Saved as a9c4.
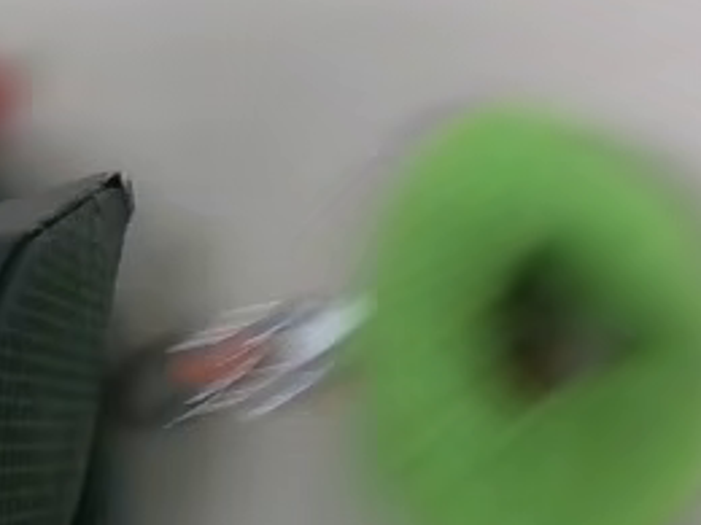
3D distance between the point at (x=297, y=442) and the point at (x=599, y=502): 4.7 cm
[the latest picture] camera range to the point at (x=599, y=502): 16.0 cm
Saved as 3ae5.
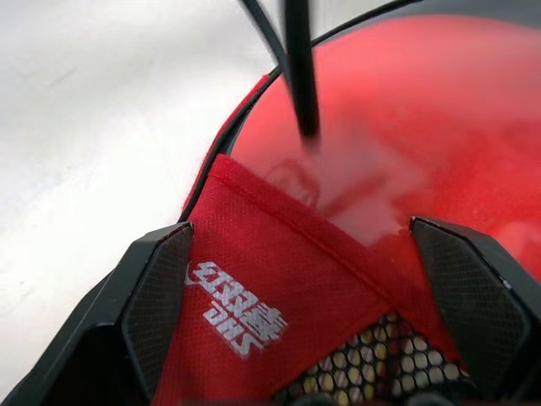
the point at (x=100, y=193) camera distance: 15.0 cm
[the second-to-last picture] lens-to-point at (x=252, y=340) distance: 18.0 cm
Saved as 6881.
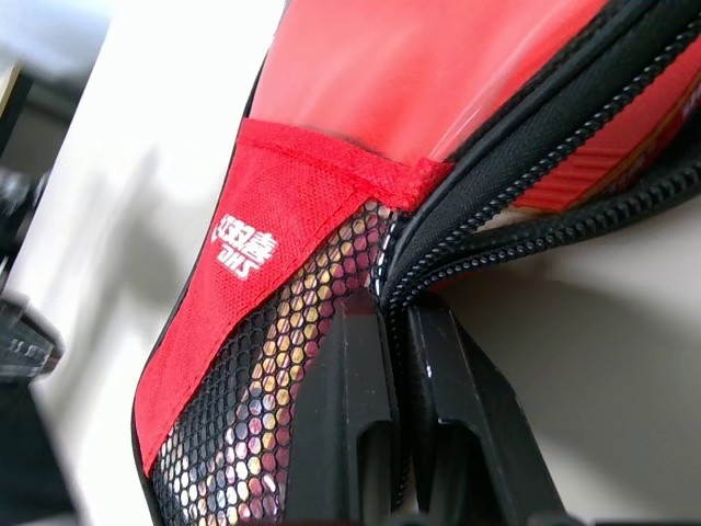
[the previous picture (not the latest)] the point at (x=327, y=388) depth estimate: 8.2 cm
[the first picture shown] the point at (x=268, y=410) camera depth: 17.6 cm
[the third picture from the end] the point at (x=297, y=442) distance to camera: 17.3 cm
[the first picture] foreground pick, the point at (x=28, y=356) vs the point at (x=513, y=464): the point at (x=28, y=356)
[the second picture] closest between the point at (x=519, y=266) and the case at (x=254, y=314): the point at (x=519, y=266)
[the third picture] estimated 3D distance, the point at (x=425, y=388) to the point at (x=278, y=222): 6.6 cm
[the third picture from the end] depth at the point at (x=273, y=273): 18.4 cm
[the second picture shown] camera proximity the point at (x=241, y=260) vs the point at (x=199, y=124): the point at (x=241, y=260)
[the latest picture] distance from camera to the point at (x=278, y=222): 11.6 cm
